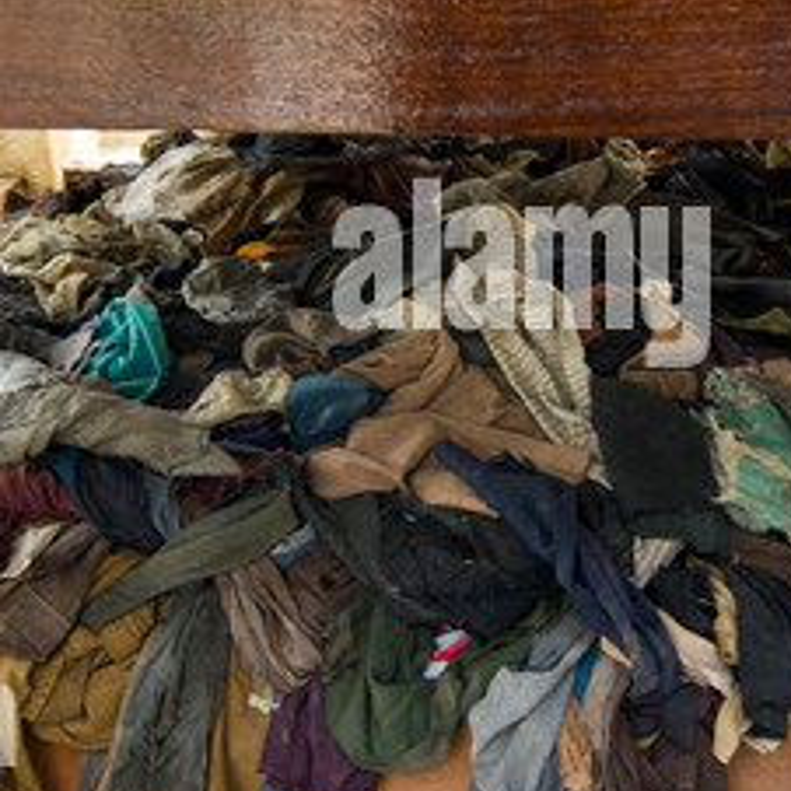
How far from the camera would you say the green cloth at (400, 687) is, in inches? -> Depth: 47.7 inches.
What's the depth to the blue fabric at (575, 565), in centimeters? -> 119.8 centimeters from the camera.
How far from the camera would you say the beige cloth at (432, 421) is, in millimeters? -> Roughly 1246 millimeters.
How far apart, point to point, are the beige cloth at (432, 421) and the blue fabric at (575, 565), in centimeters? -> approx 12.8 centimeters
